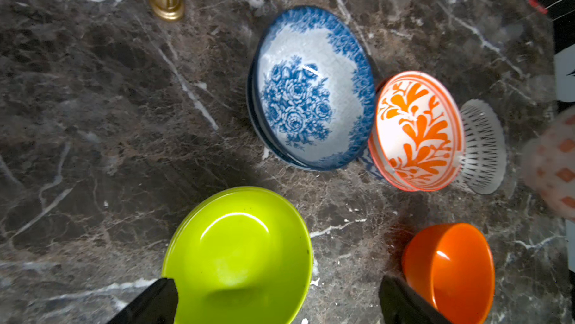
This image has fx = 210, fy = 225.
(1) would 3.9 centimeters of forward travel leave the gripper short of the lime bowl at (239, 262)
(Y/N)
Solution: Y
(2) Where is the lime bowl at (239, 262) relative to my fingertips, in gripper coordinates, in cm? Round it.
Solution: left: 4, down: 8, forward: 8
